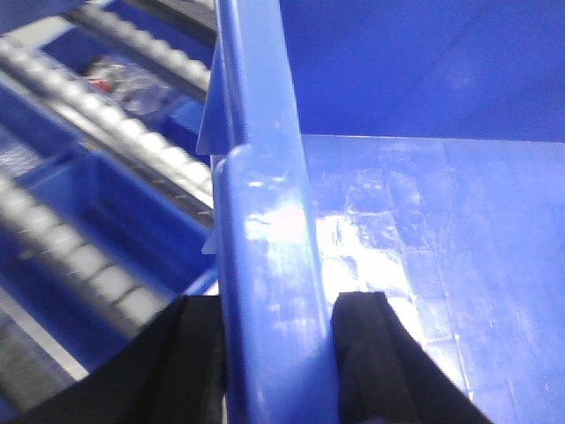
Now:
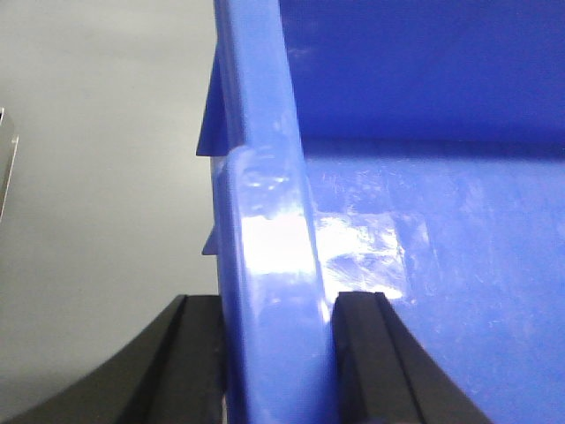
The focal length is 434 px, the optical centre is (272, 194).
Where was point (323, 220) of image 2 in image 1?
[323, 219]
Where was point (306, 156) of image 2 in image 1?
[306, 155]
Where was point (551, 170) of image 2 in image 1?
[553, 169]
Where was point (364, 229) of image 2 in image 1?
[364, 227]
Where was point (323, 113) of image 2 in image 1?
[324, 111]
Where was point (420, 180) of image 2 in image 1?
[421, 179]
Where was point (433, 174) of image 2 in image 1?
[434, 173]
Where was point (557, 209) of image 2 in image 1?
[559, 209]
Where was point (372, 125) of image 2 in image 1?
[373, 124]
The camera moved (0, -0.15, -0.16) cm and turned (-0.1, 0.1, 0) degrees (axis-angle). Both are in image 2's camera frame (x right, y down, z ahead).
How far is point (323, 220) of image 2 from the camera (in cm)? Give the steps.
In image 1: (323, 219)
Lens distortion: small
With the camera's turn undone = (323, 219) rotated by (0.1, -0.1, 0) degrees = (322, 218)
Disparity in y = 218 − 220 = -2 px, too small to triangulate
Depth by eye ≈ 33.6 cm
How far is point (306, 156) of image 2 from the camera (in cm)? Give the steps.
In image 1: (306, 155)
Lens distortion: small
With the camera's turn undone = (306, 155) rotated by (0.1, -0.1, 0) degrees = (305, 154)
Disparity in y = 154 − 156 = -2 px, too small to triangulate
Depth by eye ≈ 35.7 cm
